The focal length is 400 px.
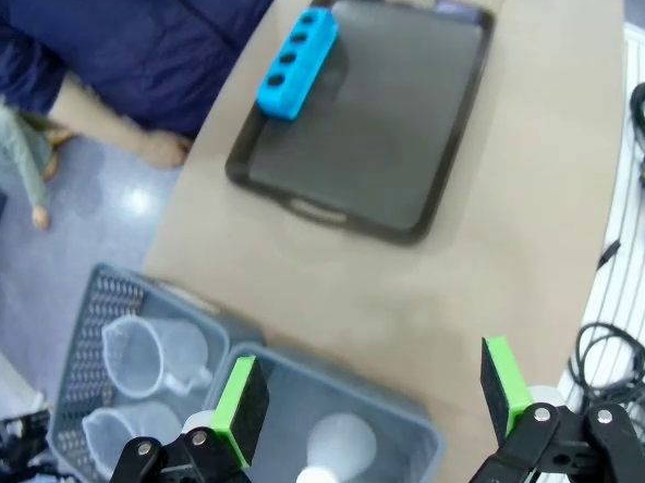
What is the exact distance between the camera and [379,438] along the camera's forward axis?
43.6cm

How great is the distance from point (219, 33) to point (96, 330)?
20.27 inches

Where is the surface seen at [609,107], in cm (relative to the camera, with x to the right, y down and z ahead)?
(41.4, -19.8, 44.3)

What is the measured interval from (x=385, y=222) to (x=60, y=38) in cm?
55.0

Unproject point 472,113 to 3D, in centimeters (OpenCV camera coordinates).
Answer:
(20.1, -17.4, 49.0)

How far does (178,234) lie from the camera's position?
56.1cm

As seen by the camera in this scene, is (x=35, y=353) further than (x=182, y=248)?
Yes

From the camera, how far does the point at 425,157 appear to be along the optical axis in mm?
490

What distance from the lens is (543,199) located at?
0.448 m

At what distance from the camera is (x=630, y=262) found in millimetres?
516

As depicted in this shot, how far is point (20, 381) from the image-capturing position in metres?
1.756

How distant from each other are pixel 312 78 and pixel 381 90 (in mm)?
102

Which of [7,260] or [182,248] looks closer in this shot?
[182,248]

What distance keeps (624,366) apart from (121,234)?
1.890m

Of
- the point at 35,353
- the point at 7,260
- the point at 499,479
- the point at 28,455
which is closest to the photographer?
the point at 499,479

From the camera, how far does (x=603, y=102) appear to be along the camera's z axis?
446mm

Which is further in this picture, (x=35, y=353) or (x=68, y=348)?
(x=35, y=353)

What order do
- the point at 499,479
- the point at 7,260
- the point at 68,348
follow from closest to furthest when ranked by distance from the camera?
the point at 499,479 < the point at 68,348 < the point at 7,260

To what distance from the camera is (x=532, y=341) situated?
0.421 meters

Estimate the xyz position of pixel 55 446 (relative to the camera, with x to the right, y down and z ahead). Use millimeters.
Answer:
(-381, 287, 413)

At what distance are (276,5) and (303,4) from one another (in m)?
0.051

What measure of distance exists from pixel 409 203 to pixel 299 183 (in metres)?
0.148

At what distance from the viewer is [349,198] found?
19.86 inches
